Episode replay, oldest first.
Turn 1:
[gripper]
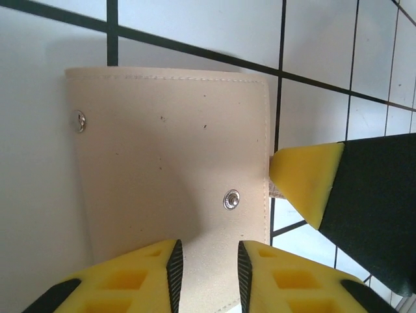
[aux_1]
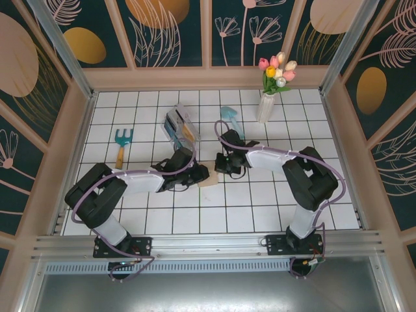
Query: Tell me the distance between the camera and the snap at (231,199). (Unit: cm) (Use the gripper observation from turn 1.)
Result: 11.7
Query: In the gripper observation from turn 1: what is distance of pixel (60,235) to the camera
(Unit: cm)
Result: 8.6
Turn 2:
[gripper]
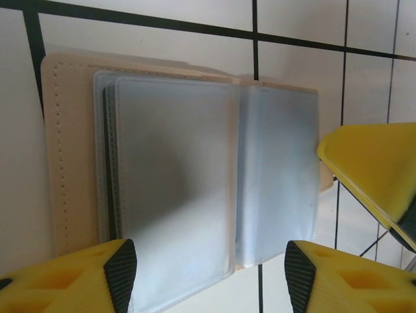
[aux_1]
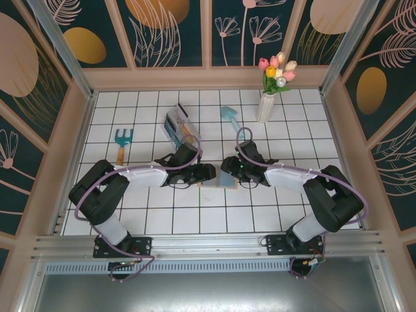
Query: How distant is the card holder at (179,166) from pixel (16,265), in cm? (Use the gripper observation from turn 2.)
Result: 6.5
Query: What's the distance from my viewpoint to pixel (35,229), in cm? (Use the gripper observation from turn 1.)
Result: 8.1
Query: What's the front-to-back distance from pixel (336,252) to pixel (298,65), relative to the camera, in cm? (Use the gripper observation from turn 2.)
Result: 8.2
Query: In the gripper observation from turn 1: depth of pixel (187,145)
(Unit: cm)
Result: 10.0
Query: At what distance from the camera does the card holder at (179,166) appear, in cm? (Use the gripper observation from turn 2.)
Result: 10.9
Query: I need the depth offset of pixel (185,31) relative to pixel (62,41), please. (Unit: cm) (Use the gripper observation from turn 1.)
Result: 2.8
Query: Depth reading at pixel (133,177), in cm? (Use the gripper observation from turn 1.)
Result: 8.9
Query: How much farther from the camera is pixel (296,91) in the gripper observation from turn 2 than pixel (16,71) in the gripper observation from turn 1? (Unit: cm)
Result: 8.2
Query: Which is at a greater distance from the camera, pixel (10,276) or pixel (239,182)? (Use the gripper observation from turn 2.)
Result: pixel (239,182)
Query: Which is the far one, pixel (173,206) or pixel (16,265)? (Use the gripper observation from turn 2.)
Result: pixel (173,206)
